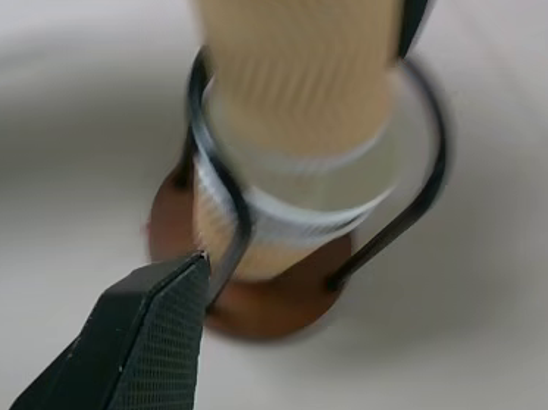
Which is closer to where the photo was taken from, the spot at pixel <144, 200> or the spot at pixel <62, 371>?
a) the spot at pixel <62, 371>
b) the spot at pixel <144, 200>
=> a)
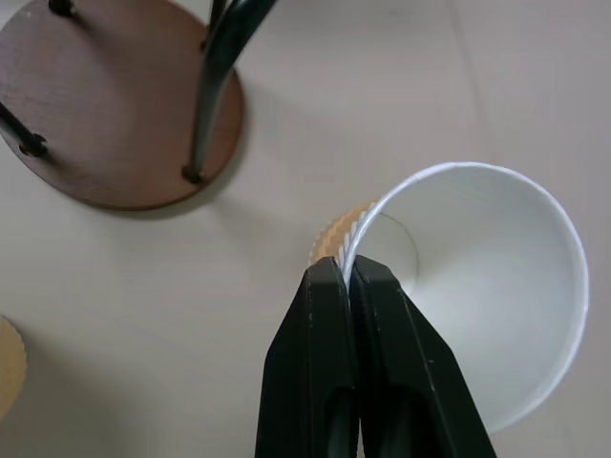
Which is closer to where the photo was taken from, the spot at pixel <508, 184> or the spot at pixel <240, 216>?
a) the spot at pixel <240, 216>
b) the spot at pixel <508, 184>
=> b)
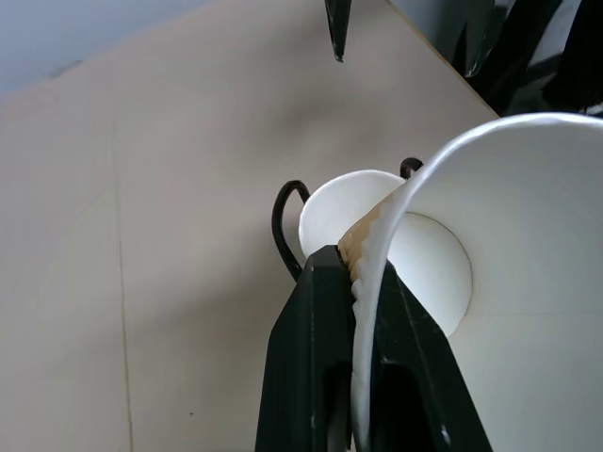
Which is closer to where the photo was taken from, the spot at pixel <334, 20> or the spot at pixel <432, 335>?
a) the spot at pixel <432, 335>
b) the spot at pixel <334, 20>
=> a)
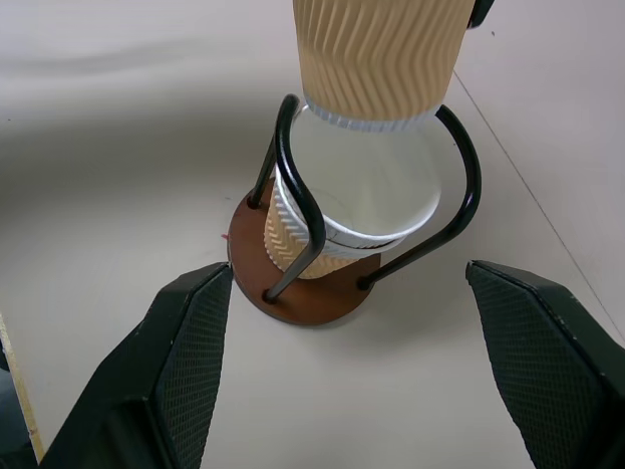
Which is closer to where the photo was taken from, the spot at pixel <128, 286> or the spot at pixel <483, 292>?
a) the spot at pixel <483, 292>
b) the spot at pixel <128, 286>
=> a)
